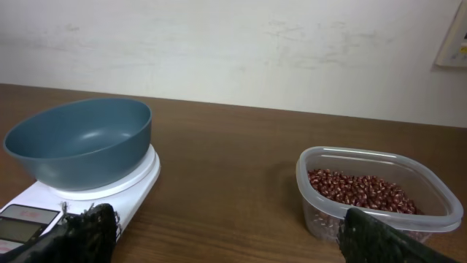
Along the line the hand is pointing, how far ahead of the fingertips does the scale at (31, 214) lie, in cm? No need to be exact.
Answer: 14 centimeters.
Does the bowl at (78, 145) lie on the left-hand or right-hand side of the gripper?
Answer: Left.
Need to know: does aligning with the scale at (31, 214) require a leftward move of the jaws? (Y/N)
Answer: Y.
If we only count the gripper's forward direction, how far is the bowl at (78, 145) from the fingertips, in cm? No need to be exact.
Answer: 25 centimeters.
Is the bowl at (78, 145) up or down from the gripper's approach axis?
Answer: Down.
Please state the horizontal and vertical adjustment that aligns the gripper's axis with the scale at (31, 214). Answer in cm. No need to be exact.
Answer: 24 centimeters to the left and 13 centimeters down.
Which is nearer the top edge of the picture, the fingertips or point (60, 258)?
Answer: The fingertips.
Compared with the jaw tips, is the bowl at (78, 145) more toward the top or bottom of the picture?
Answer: Top.
